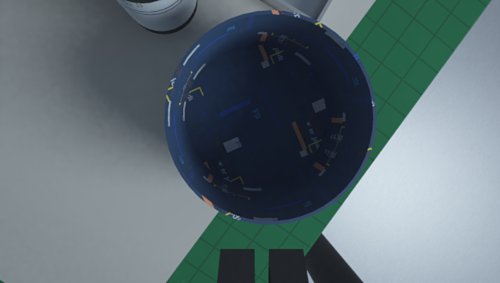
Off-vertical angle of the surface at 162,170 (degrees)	90
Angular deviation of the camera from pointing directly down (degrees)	7
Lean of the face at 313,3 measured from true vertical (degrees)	90
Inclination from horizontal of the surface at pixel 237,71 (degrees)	0
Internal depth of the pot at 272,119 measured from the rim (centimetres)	10
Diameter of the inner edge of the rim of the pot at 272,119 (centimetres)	13
